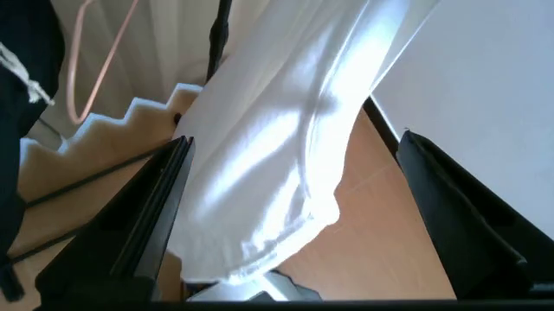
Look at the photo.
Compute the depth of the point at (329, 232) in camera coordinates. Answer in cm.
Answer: 135.5 centimeters
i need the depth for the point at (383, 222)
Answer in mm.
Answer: 1469 millimeters
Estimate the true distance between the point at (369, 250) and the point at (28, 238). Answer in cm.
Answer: 142.0 centimeters
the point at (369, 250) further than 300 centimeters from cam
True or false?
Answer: false
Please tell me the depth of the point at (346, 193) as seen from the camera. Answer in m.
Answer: 1.465 meters
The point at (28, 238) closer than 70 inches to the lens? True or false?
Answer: true
